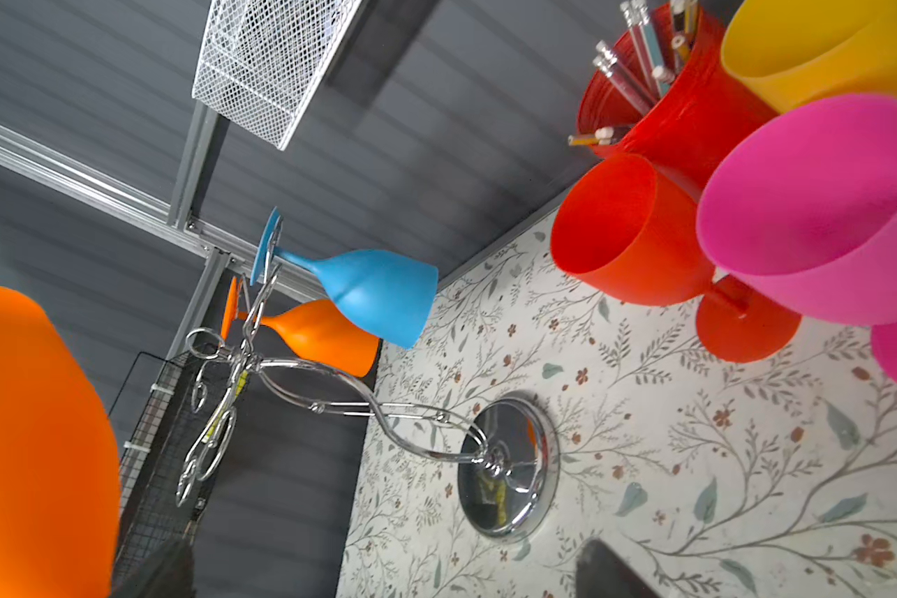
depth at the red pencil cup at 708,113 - 321mm
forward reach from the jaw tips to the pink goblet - 171mm
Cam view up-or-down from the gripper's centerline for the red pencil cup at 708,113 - Up
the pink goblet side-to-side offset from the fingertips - 239mm right
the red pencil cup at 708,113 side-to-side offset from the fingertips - 226mm right
